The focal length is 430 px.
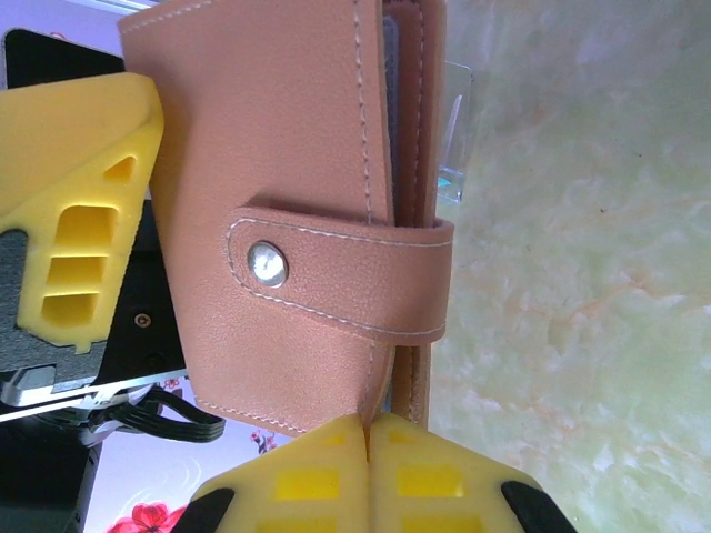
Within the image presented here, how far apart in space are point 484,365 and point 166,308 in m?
0.223

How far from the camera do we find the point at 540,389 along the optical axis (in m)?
0.251

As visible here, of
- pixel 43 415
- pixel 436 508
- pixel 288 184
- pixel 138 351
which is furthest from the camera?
pixel 43 415

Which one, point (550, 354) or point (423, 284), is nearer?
point (423, 284)

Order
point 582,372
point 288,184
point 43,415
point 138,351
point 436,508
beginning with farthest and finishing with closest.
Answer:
point 582,372 → point 43,415 → point 138,351 → point 288,184 → point 436,508

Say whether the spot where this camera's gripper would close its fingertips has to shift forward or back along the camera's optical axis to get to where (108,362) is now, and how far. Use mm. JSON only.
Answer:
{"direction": "forward", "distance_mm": 32}

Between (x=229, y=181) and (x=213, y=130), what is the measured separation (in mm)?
11

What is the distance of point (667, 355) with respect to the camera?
0.613 ft

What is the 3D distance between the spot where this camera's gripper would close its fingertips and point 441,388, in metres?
0.266

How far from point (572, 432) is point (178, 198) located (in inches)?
9.02

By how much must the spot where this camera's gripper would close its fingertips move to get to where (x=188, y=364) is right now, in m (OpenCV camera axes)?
(-0.051, -0.008, 0.031)

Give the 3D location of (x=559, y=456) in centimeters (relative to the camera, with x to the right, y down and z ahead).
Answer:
(11.1, 10.5, 23.7)

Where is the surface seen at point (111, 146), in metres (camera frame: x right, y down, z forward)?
(-0.046, -0.023, 0.080)

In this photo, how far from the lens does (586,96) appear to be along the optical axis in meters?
0.232

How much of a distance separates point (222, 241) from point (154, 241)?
72 millimetres

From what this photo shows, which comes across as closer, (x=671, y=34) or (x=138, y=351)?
(x=138, y=351)

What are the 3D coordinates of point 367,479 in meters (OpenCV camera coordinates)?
(0.001, 0.032, 0.066)

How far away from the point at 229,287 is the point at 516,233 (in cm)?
22.1

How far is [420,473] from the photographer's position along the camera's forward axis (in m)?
0.071

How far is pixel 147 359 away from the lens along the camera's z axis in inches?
5.22

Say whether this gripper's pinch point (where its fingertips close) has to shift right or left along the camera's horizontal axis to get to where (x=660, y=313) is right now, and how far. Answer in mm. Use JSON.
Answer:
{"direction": "right", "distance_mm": 133}

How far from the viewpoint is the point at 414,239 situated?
0.233 ft

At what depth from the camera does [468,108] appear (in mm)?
329

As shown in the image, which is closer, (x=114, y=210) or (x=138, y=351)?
(x=114, y=210)

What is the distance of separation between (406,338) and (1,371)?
0.300ft

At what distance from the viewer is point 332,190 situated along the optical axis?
0.077 m

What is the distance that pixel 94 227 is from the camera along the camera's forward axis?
9.0 cm
